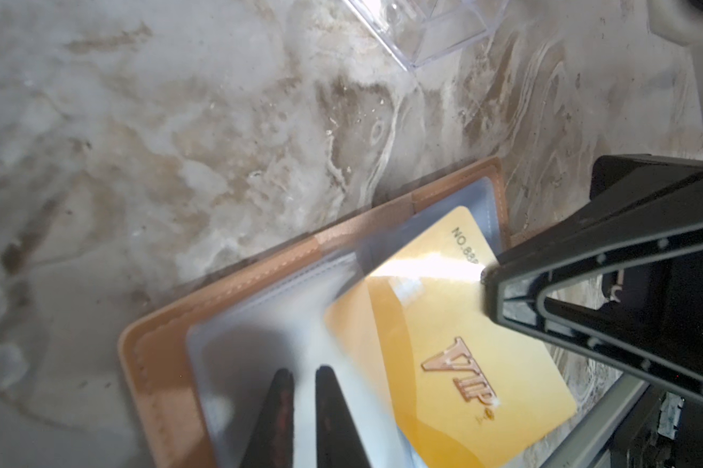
For someone standing behind the camera and looking the same way, is the gold card near (x=463, y=349) to their left or right? Right
A puck slides from the gold card near (x=463, y=349) horizontally toward the left border of the image. Will it go over the image's central vertical line? Yes
